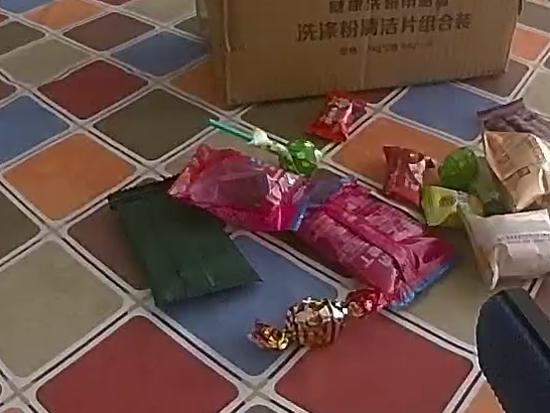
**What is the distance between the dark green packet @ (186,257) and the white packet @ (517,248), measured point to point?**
Roughly 165 mm in a straight line.

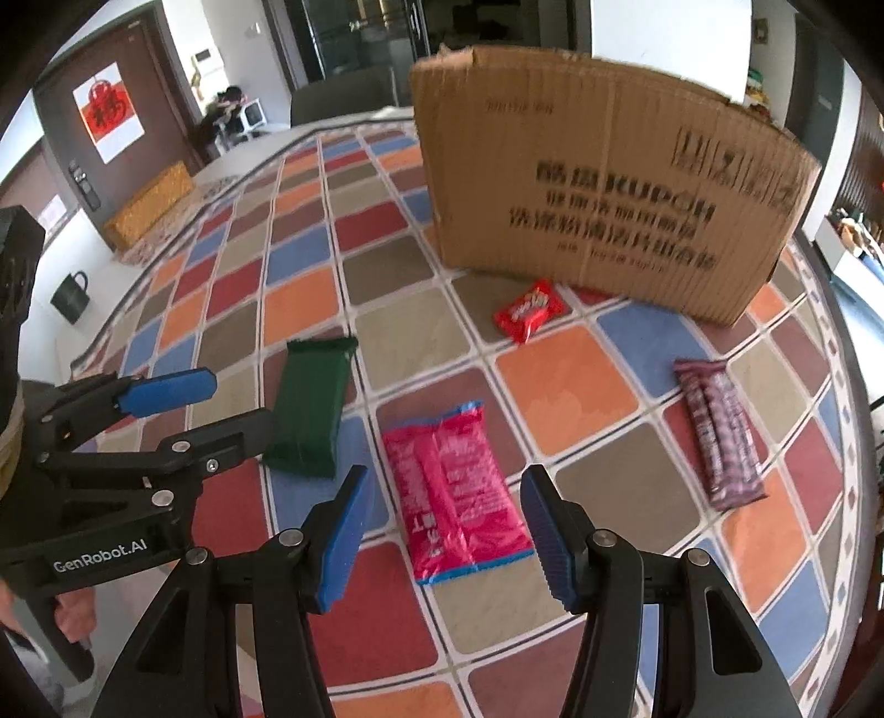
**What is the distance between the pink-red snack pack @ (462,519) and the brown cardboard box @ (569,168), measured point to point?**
Roughly 181 mm in a straight line.

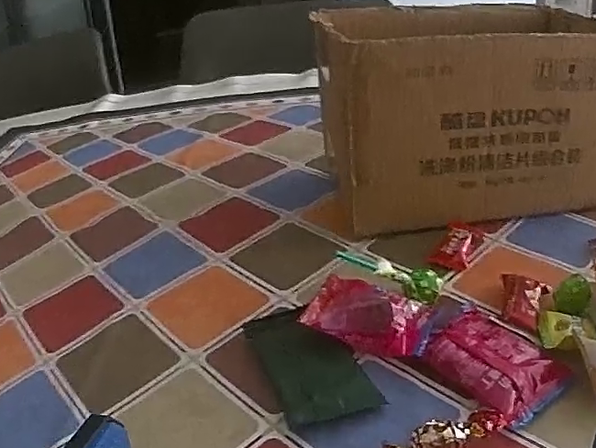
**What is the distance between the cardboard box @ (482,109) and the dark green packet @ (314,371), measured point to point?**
Roughly 213 mm in a straight line.

